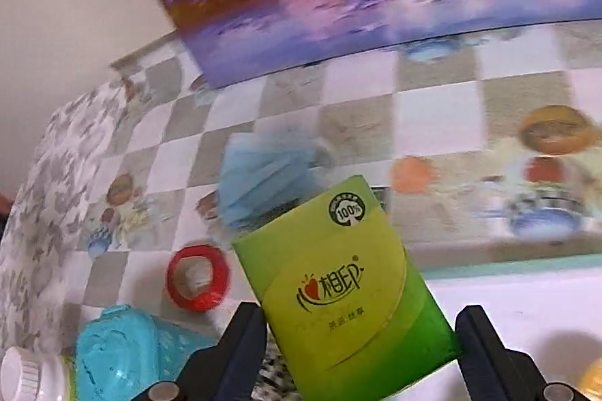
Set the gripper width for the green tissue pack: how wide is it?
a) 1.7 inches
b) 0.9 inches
a) 1.7 inches
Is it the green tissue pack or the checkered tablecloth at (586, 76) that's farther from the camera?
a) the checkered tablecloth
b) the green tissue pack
a) the checkered tablecloth
